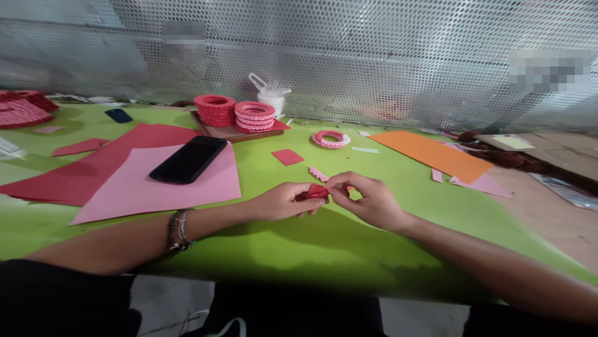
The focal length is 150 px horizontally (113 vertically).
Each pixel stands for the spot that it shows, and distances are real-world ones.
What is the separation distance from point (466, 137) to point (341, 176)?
0.742 metres

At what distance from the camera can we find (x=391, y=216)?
16.5 cm

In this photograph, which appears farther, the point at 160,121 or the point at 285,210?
the point at 160,121

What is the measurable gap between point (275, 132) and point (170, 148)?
0.914 feet

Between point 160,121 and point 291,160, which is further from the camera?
point 160,121

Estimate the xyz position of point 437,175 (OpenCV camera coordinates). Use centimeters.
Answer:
(35.9, 2.5, 37.1)

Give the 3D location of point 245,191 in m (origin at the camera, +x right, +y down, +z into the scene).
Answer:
(-0.089, 0.058, 0.271)

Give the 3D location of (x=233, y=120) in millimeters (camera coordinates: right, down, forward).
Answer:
(-193, -196, 466)

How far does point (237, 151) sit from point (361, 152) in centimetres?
34.5

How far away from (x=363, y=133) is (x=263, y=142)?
0.375 metres

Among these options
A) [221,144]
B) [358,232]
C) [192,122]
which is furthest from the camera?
[192,122]

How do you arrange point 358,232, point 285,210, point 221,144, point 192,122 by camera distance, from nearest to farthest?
point 285,210
point 358,232
point 221,144
point 192,122

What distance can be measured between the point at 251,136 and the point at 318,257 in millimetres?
406

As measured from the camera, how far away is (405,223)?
0.547 feet

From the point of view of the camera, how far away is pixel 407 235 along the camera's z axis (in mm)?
173

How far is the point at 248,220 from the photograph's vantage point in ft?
0.587

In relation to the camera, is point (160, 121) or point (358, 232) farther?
point (160, 121)

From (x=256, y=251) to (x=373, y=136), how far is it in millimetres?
556

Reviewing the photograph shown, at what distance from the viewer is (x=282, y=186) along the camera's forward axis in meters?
0.201

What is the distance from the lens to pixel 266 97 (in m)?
0.500

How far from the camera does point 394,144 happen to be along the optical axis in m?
0.495

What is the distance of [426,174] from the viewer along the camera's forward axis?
36.9 cm

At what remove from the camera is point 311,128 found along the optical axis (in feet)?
1.827
